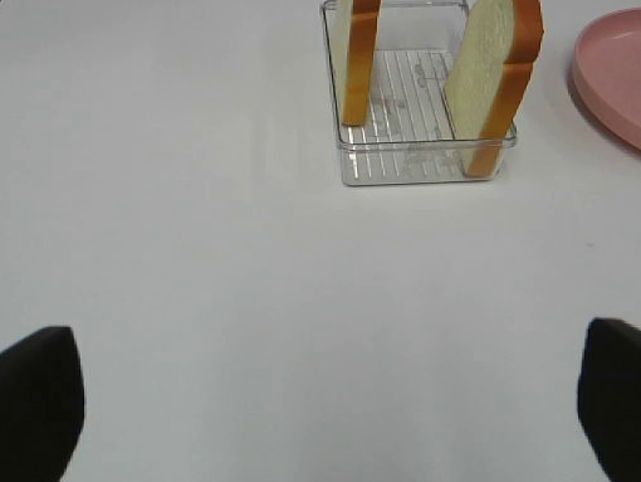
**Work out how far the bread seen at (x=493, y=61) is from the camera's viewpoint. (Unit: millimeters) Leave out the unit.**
429

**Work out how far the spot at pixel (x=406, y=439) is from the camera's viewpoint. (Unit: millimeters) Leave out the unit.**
361

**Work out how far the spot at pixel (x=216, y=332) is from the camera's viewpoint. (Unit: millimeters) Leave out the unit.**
401

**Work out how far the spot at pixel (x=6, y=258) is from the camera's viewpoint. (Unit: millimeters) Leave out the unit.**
434

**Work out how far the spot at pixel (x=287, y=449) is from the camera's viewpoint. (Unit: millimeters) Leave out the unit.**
357

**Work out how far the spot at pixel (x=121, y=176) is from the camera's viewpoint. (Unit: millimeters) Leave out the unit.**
482

